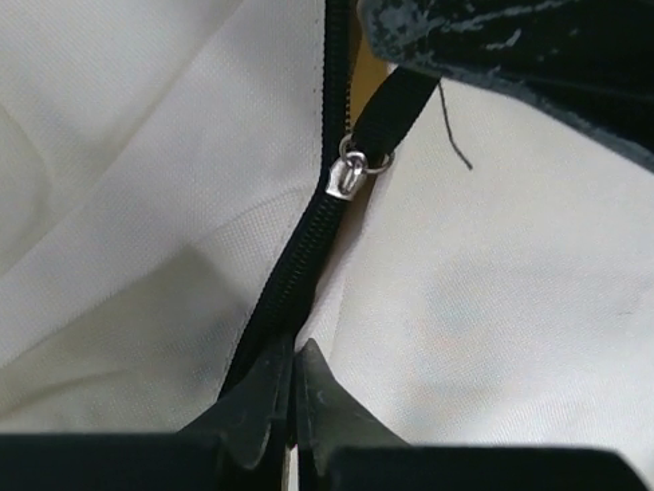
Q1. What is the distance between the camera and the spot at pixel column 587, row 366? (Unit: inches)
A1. 7.2 inches

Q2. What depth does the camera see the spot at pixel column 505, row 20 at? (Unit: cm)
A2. 7.7 centimetres

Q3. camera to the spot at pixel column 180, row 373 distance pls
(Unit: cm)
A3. 15.0 centimetres

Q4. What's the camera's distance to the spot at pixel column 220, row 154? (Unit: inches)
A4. 5.7 inches

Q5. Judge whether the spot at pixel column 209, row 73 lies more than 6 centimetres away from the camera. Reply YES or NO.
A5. YES

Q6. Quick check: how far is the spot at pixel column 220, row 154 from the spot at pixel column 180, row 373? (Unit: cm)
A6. 6.4 centimetres

